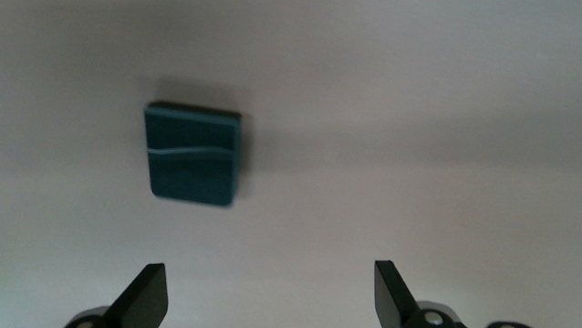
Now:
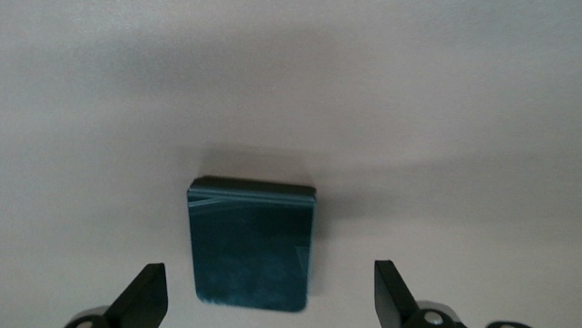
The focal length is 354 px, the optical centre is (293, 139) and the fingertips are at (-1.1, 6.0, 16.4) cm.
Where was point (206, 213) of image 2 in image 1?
[159, 129]
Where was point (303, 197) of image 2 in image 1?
[228, 119]
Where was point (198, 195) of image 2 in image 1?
[154, 115]
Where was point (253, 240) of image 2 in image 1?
[193, 150]
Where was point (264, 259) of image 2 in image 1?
[200, 164]
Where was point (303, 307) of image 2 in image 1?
[230, 204]
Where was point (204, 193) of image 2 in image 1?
[158, 113]
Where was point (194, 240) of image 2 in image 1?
[150, 149]
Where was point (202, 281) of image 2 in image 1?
[155, 181]
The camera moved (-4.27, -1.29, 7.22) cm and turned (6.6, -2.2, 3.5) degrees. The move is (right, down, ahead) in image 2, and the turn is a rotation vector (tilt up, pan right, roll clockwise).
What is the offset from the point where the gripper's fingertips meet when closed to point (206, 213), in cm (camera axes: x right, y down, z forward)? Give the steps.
Match in image 1: (159, 129)
Lens distortion: small
Without the rotation = (159, 129) rotated by (-6.6, 2.2, -3.5) degrees = (175, 177)
Parallax in y = 177 − 213 = -36 px
Pixels from centre = 177 − 139 = 38 px
Depth = (focal length × move down − pixels from centre × move ahead) / parallax = (354 × (-1.29) − 38 × 7.22) / (-36) = (-456.66 − 274.36) / (-36) = -731.02 / (-36) = 20.3 cm
Right of the camera = (x − centre x) × depth / focal length = (206 − 293) × 20.3 / 354 = -5.0 cm
Down from the camera = (y − centre y) × depth / focal length = (213 − 139) × 20.3 / 354 = 4.2 cm
Offset = (right, down, depth) − fingertips = (-5.0, 4.2, 20.3) − (-1.1, 6.0, 16.4) = (-3.9, -1.8, 3.9) cm
Between the fingers? no
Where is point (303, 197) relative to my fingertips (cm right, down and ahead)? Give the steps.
Match in image 1: (228, 119)
Lens distortion: small
Without the rotation = (228, 119) rotated by (-6.6, 2.2, -3.5) degrees = (242, 163)
Parallax in x = 242 − 303 = -61 px
Pixels from centre = 242 − 293 = -51 px
Depth = (focal length × move right − pixels from centre × move ahead) / parallax = (354 × (-4.27) − (-51) × 7.22) / (-61) = (-1511.58 − (-368.22)) / (-61) = -1143.36 / (-61) = 18.7 cm
Right of the camera = (x − centre x) × depth / focal length = (303 − 293) × 18.7 / 354 = 0.5 cm
Down from the camera = (y − centre y) × depth / focal length = (197 − 139) × 18.7 / 354 = 3.1 cm
Offset = (right, down, depth) − fingertips = (0.5, 3.1, 18.7) − (-1.1, 6.0, 16.4) = (1.6, -2.9, 2.3) cm
Between the fingers? no
